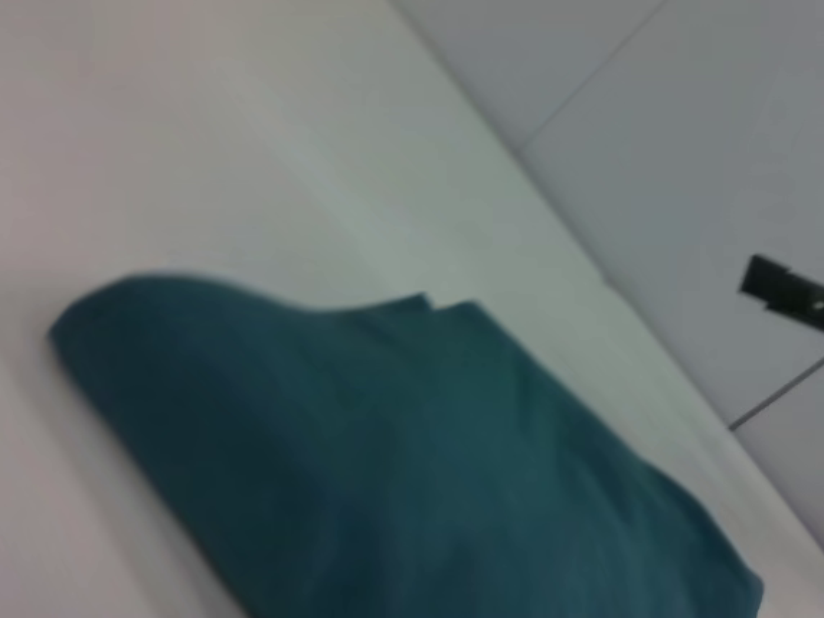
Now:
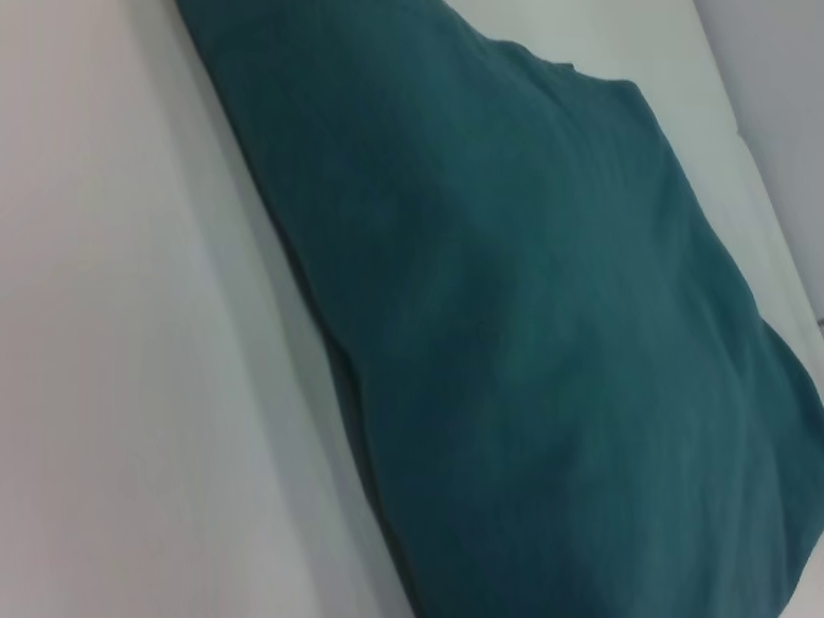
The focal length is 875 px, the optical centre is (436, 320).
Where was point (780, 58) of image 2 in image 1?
[619, 211]
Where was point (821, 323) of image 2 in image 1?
[733, 427]
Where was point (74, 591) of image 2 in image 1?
out of view
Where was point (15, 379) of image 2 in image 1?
out of view
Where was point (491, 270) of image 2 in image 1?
[369, 522]
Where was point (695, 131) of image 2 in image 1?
[561, 298]
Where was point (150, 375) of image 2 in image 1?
out of view
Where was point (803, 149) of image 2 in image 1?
[664, 281]
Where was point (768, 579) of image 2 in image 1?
out of view
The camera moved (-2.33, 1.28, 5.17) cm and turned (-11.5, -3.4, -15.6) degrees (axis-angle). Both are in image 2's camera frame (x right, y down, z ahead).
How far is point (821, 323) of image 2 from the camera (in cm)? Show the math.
Match in image 1: (733, 427)
Lens distortion: small
With the camera's turn undone = (733, 427) rotated by (11.5, 3.4, 15.6) degrees = (771, 337)
Parallax in x = 771 - 821 = -50 px
Pixels from centre = 771 - 436 = 335 px
Depth = (focal length × move right - pixels from centre × move ahead) / parallax = (875 × (-2.33) - 335 × 5.17) / (-50) = (-2038.75 - 1731.95) / (-50) = -3770.7 / (-50) = 75.4 cm
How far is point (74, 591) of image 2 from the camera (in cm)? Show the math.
Match in image 1: out of view, so can't triangulate
Depth ≈ 13.3 cm
